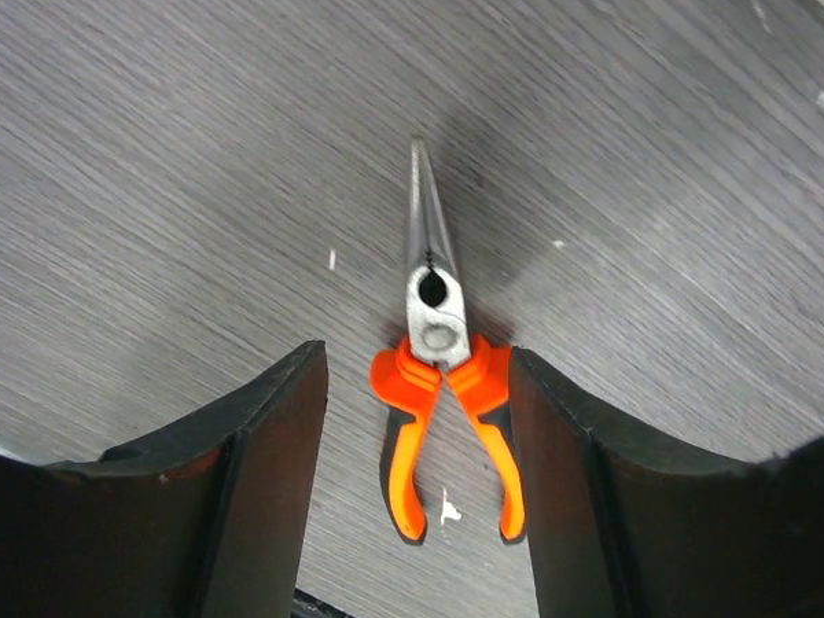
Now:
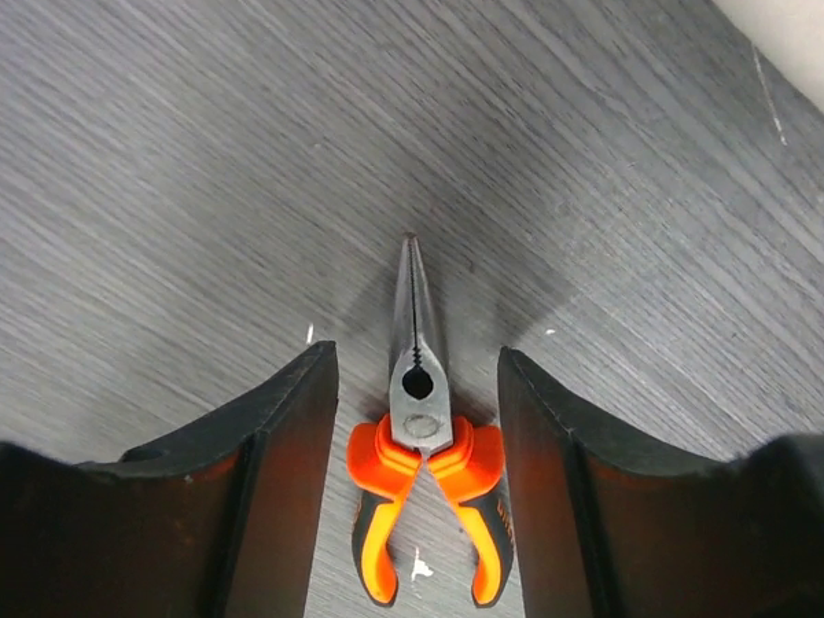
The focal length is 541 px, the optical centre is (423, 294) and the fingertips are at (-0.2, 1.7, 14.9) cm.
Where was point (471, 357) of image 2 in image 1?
[484, 274]
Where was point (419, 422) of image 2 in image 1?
[436, 333]
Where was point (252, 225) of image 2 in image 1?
[275, 152]
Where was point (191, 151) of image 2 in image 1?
[219, 82]
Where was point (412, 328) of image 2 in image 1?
[424, 232]
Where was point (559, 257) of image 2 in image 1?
[561, 164]
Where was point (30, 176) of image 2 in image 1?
[79, 117]
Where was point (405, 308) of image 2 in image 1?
[417, 212]
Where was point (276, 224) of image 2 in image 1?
[297, 149]
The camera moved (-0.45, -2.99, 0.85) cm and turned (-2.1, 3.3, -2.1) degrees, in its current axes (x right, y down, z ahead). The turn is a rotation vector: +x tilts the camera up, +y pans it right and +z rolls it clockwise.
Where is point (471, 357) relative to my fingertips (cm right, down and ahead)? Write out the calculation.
Same point in image 1: (484, 274)
Lens distortion: small
With the camera's turn undone = (484, 274) rotated by (2.1, -3.3, 2.1) degrees = (454, 256)
Shift in y = 256 - 357 = -101 px
Pixels from centre = 256 - 294 = -38 px
Depth = (focal length * move down - pixels from centre * move ahead) / shift = (541 * (-2.99) - (-38) * 0.85) / (-101) = (-1617.59 - (-32.3)) / (-101) = -1585.29 / (-101) = 15.7 cm
Right of the camera = (x - centre x) * depth / focal length = (471 - 423) * 15.7 / 541 = 1.4 cm
Down from the camera = (y - centre y) * depth / focal length = (357 - 294) * 15.7 / 541 = 1.8 cm
Offset = (right, down, depth) - fingertips = (1.4, 1.8, 15.7) - (-0.2, 1.7, 14.9) = (1.6, 0.1, 0.8) cm
Would closing now pinch that exact spot? yes
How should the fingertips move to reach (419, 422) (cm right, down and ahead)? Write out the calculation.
Same point in image 1: (436, 333)
Lens distortion: small
With the camera's turn undone = (436, 333) rotated by (2.1, -3.3, 2.1) degrees = (404, 313)
Shift in y = 313 - 422 = -109 px
Pixels from centre = 313 - 294 = 19 px
Depth = (focal length * move down - pixels from centre * move ahead) / shift = (541 * (-2.99) - 19 * 0.85) / (-109) = (-1617.59 - 16.15) / (-109) = -1633.74 / (-109) = 15.0 cm
Right of the camera = (x - centre x) * depth / focal length = (419 - 423) * 15.0 / 541 = -0.1 cm
Down from the camera = (y - centre y) * depth / focal length = (422 - 294) * 15.0 / 541 = 3.5 cm
Offset = (right, down, depth) - fingertips = (-0.1, 3.5, 15.0) - (-0.2, 1.7, 14.9) = (0.1, 1.8, 0.1) cm
Would closing now pinch that exact spot? maybe
